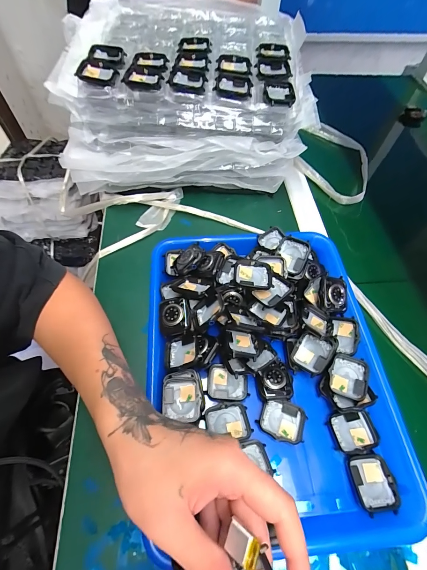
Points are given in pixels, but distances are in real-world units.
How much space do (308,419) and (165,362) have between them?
0.16m

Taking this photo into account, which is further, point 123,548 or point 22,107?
point 22,107

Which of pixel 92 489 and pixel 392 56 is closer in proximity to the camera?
pixel 92 489

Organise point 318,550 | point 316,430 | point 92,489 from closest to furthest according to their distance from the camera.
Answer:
point 318,550 → point 92,489 → point 316,430

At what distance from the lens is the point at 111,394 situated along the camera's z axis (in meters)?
0.21

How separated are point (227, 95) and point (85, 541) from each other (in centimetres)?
49.1

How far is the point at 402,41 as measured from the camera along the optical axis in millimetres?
1080

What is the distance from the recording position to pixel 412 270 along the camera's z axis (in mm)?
951

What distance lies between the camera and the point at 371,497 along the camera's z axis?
257mm

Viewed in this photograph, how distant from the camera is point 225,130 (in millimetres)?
376

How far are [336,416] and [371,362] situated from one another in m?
0.07

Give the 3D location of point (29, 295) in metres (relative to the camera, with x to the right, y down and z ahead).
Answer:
(-0.185, 0.010, 0.281)

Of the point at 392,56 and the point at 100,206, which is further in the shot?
the point at 392,56

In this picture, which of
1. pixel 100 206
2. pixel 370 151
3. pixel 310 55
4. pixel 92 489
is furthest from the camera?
pixel 310 55

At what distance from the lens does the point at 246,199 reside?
0.47 meters

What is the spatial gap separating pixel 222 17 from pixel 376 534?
68.5cm

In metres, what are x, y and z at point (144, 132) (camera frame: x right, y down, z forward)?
(-0.095, -0.210, 0.386)

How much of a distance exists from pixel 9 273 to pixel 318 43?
4.364 feet

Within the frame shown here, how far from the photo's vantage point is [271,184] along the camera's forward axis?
0.44m

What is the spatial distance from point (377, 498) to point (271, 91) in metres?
0.46

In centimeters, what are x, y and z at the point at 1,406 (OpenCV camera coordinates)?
(-18.6, 10.6, 24.5)

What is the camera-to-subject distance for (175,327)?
1.018 feet

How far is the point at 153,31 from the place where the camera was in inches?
17.48
